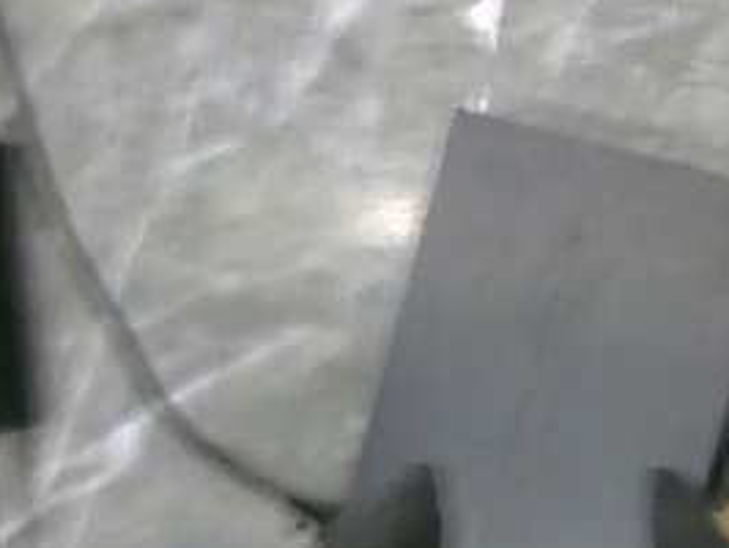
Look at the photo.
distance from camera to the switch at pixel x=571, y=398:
28 cm
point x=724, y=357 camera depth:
26 cm
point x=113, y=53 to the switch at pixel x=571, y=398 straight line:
22 cm
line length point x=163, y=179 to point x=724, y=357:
21 cm
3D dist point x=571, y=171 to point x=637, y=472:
8 cm
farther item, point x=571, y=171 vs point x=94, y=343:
point x=94, y=343
